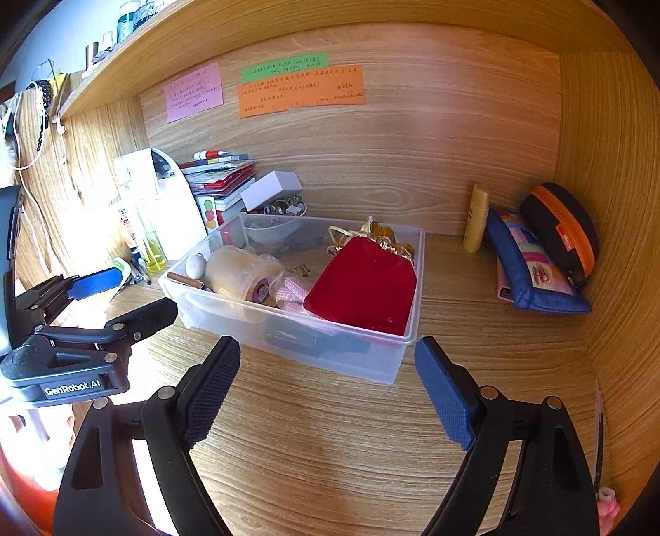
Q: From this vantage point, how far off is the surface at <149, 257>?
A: 375 mm
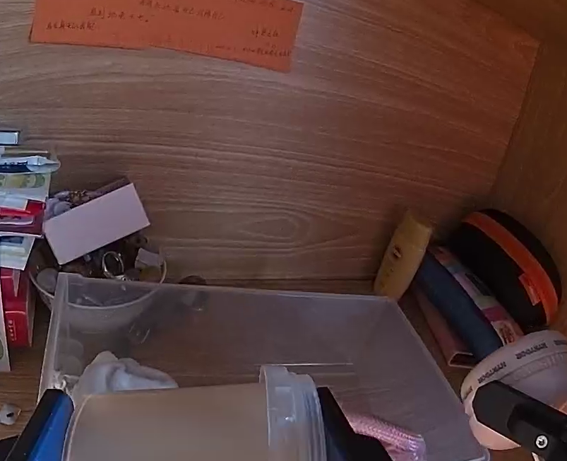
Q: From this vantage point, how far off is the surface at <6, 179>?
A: 219 mm
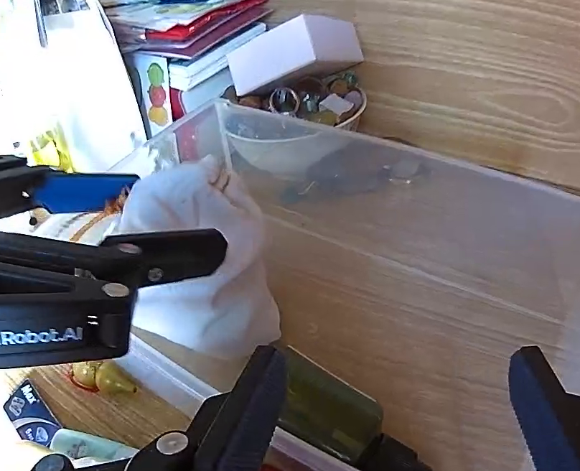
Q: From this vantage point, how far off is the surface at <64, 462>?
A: 75 mm
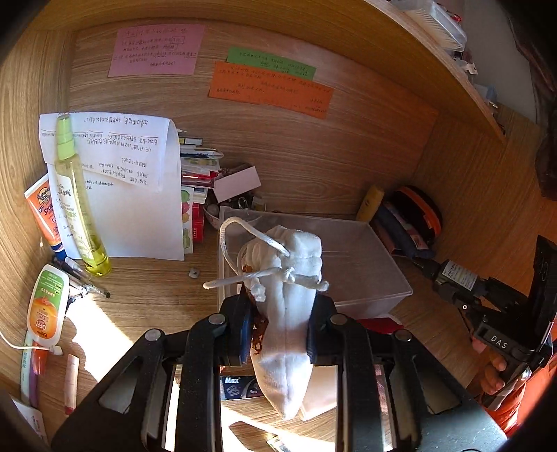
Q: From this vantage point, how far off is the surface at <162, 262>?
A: 282 mm
